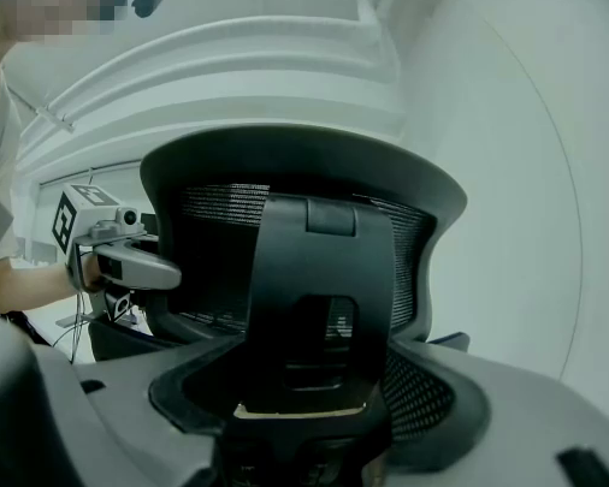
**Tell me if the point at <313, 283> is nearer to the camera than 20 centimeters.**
Yes

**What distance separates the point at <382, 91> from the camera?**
90.6 centimeters

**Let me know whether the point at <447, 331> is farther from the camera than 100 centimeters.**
No

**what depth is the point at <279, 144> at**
10.5 centimeters

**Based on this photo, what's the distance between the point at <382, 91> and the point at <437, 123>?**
41.2 centimeters

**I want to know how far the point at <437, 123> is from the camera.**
74.4 centimeters

